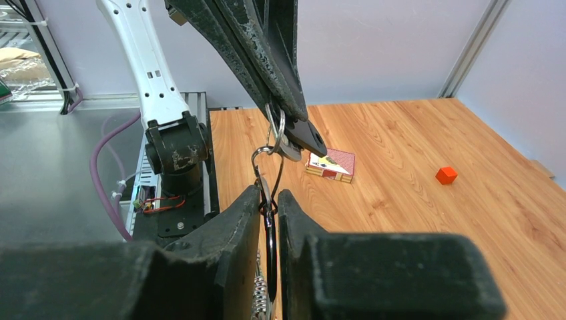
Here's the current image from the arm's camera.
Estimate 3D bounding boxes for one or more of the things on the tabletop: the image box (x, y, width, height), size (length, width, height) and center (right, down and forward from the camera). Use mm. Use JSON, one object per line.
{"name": "playing card box", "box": [306, 149, 49, 34], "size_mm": [89, 64, 21], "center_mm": [96, 9, 571]}

